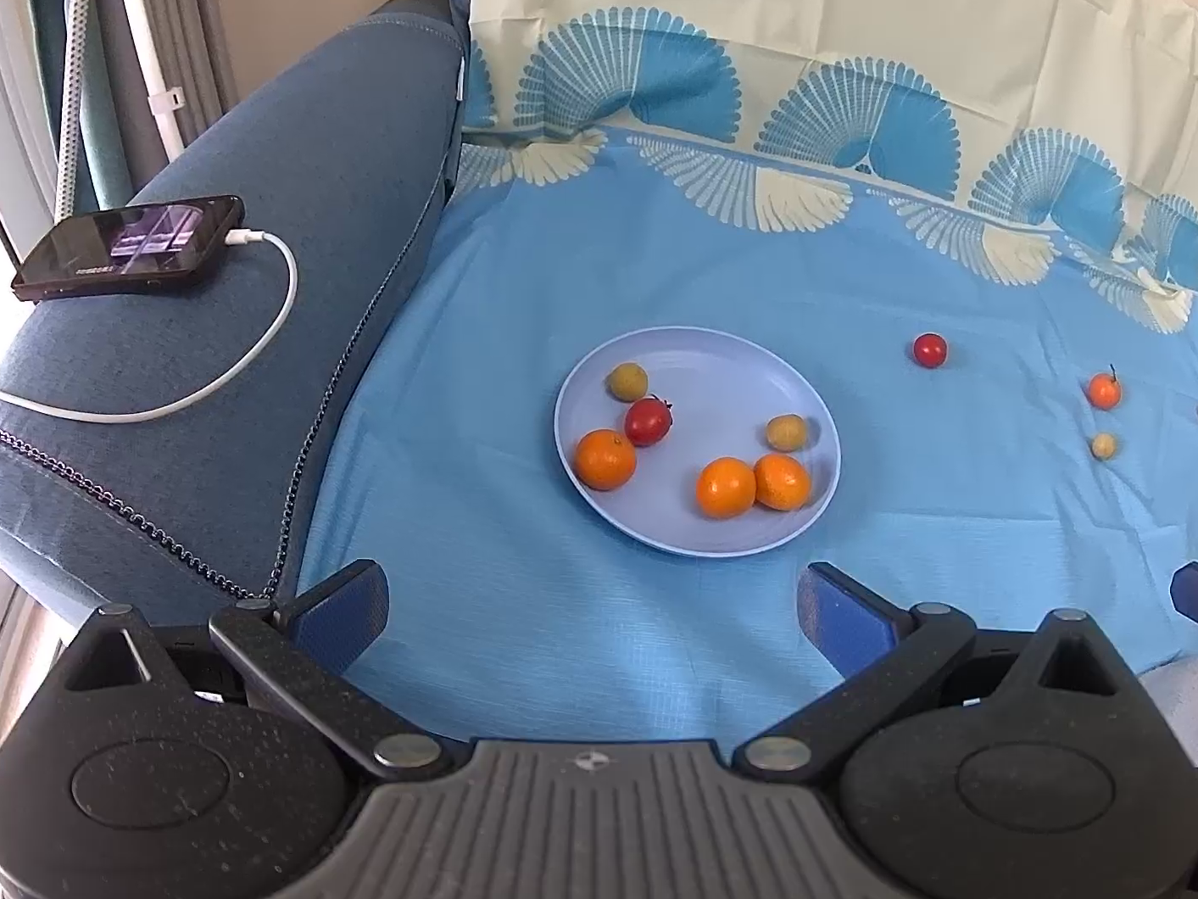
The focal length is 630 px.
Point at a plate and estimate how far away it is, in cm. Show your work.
Location: (725, 386)
Endpoints: (554, 414), (839, 471)
Apparent span = √((839 - 554)² + (471 - 414)²) = 291 px
True span ≈ 19.6 cm
Depth = focal length × true span / apparent span = 630 × 19.6 / 291 = 42.4 cm
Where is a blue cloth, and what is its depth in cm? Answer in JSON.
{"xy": [532, 619], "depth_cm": 33.9}
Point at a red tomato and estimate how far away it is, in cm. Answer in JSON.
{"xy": [649, 416], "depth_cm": 41.7}
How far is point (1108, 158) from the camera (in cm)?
58.6
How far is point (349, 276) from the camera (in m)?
0.416
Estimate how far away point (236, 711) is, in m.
0.060
